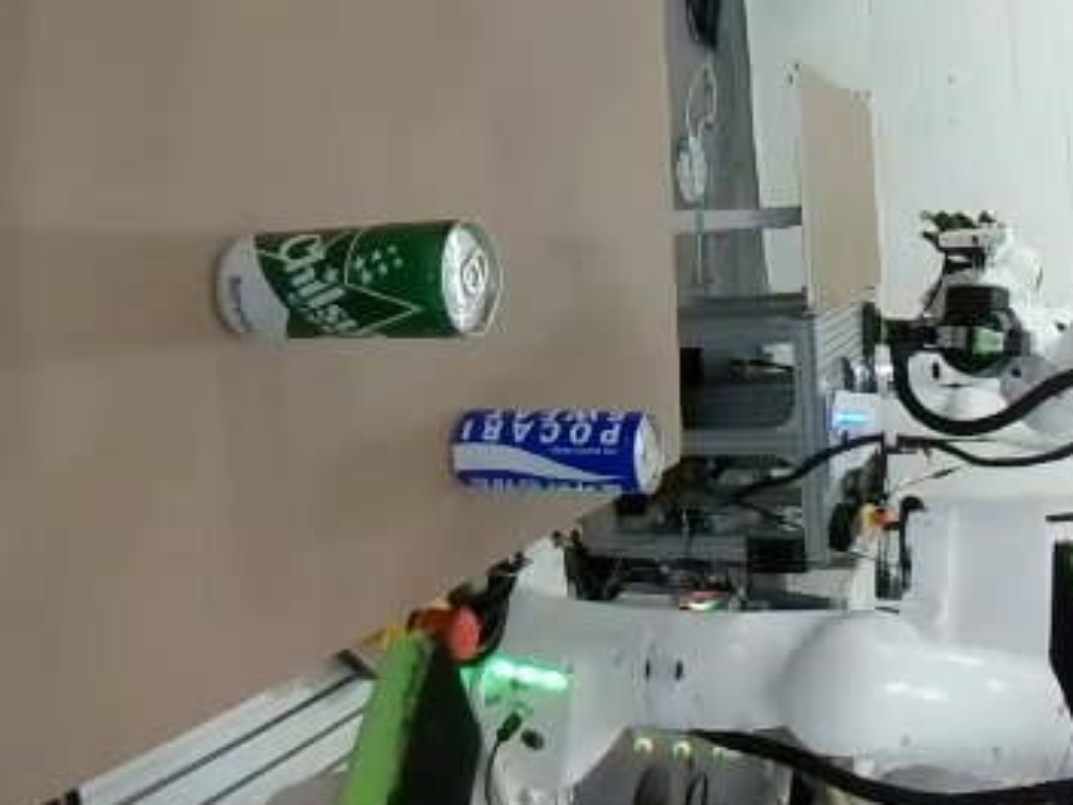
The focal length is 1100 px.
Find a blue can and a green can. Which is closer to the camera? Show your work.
Blue can: at (501, 449), depth ≈ 69.7 cm
Green can: at (425, 279), depth ≈ 46.0 cm
Comparison: 46.0 < 69.7
Answer: green can
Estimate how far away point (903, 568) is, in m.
2.930
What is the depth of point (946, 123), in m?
4.542
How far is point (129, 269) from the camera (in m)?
0.445
